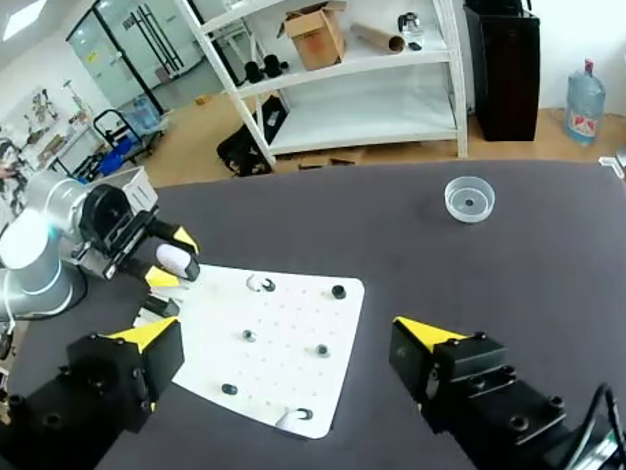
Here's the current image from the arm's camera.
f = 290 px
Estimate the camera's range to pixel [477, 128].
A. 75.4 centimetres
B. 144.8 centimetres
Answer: B
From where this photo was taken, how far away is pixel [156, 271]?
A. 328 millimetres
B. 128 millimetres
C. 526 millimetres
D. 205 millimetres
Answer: A
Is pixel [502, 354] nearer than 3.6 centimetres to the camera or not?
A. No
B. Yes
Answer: A
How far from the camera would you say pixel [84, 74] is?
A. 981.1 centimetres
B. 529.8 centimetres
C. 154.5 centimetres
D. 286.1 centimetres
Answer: D
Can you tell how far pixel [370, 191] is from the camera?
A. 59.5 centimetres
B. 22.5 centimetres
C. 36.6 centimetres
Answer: C
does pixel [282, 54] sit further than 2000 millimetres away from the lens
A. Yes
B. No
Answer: B
